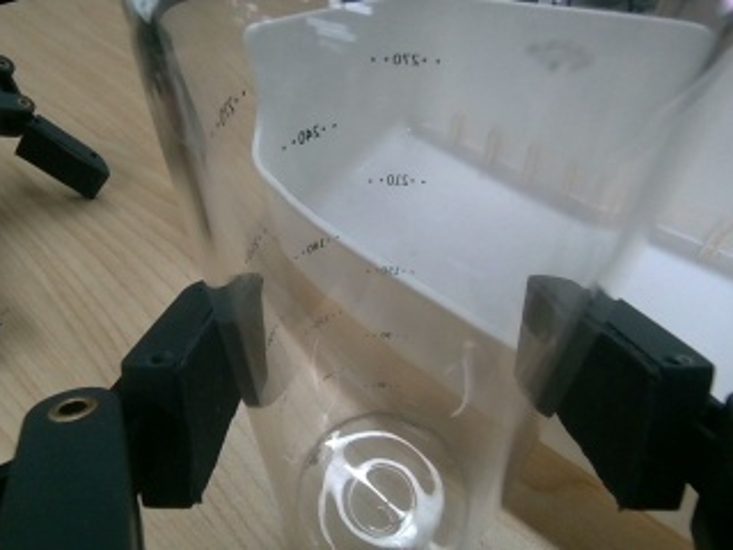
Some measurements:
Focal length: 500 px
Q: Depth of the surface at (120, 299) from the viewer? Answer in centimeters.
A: 20.3 centimeters
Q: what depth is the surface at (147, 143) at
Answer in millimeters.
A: 289 millimeters
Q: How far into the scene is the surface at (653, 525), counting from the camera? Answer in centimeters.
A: 14.1 centimeters
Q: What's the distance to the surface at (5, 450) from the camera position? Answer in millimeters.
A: 158 millimeters
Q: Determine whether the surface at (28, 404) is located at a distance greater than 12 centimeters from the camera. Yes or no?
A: yes
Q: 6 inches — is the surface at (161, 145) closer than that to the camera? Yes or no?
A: no
